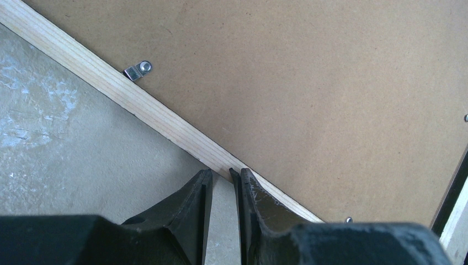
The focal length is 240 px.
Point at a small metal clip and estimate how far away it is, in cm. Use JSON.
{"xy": [137, 71], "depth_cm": 13.7}
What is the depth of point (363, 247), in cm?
3.0
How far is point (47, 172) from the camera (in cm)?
13.1
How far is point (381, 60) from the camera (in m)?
0.206
